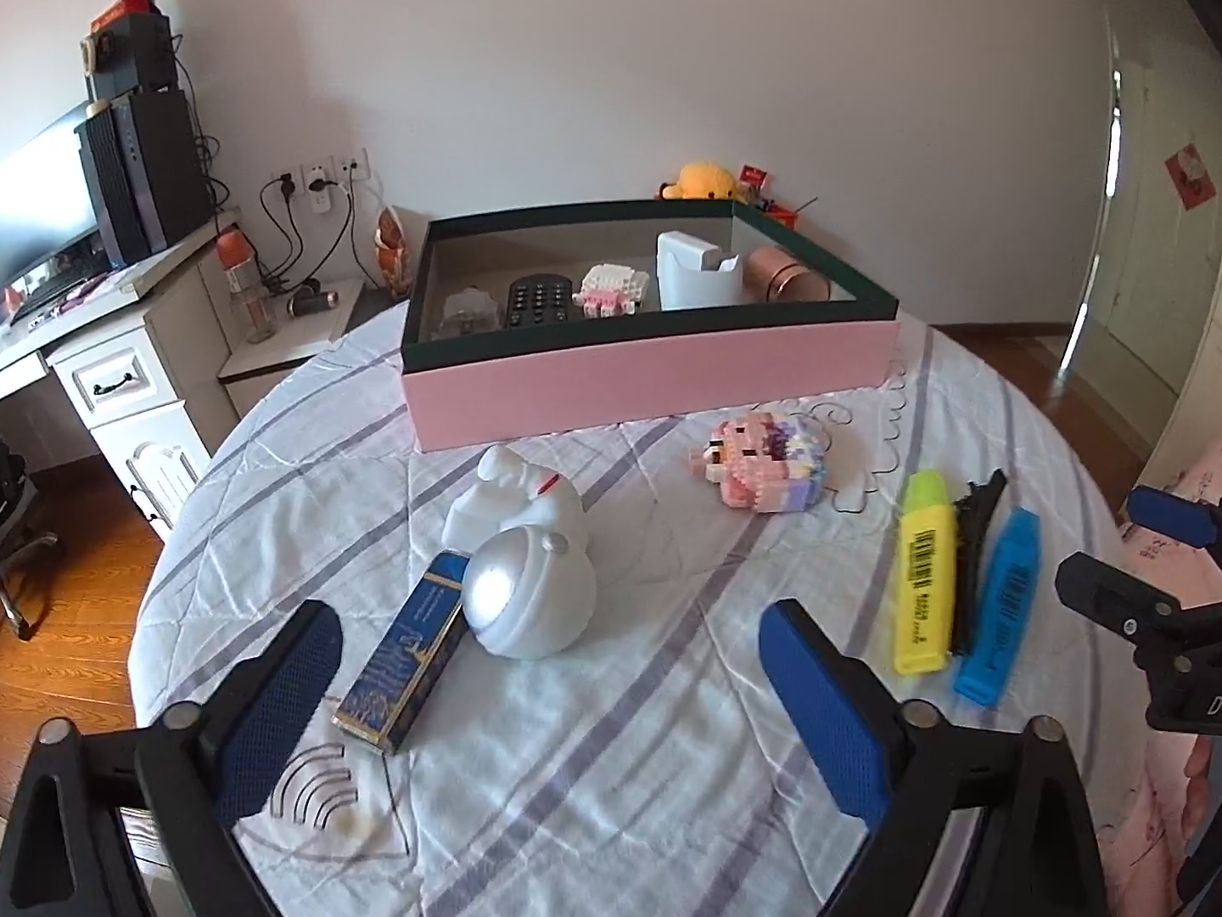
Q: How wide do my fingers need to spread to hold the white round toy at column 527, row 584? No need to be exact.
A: A gripper closing on the white round toy at column 527, row 584 needs an opening of about 4 cm.
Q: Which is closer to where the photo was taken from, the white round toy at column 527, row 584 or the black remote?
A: Of the white round toy at column 527, row 584 and the black remote, the shallower in depth is the white round toy.
